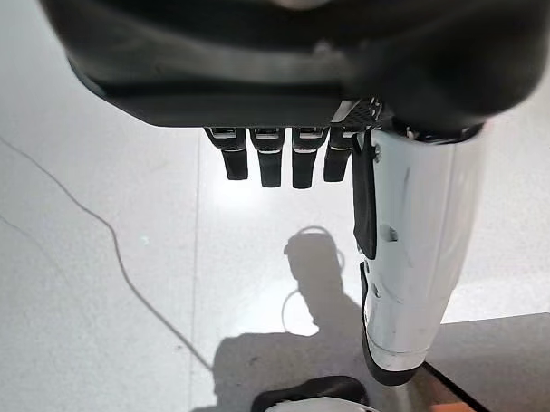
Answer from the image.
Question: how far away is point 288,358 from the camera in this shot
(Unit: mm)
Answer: Around 498 mm.

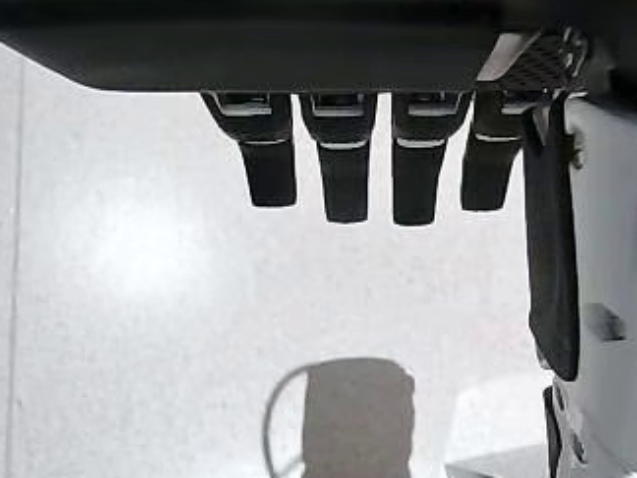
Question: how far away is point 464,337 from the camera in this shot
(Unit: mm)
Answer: Around 546 mm.

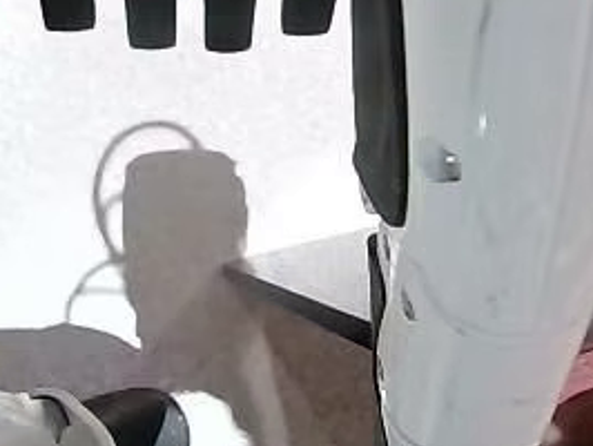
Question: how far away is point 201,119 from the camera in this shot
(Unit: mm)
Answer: Around 535 mm.

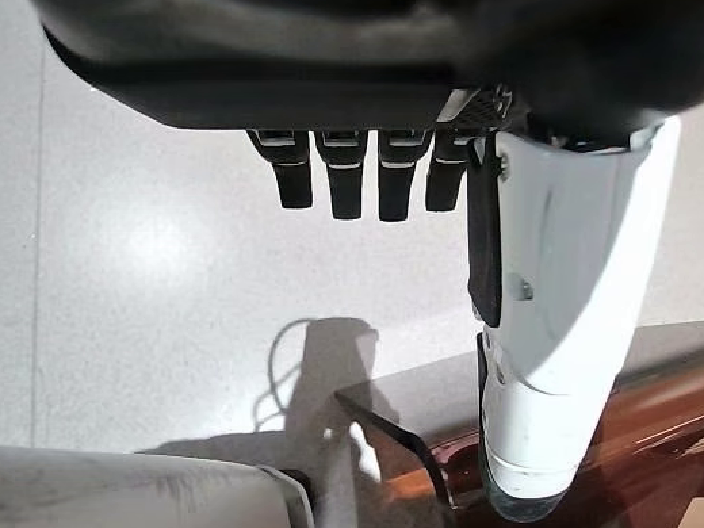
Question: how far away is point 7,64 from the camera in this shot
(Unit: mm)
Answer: Around 696 mm.

